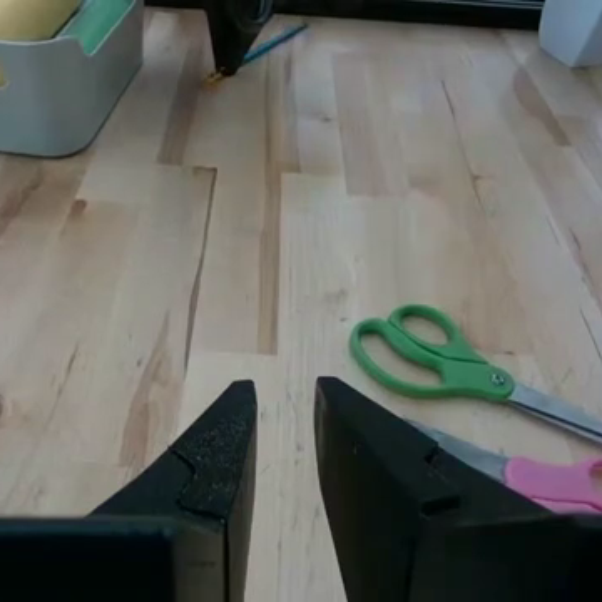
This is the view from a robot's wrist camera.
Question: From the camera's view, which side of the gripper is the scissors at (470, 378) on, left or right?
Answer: right

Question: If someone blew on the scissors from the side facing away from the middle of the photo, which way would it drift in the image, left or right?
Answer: left

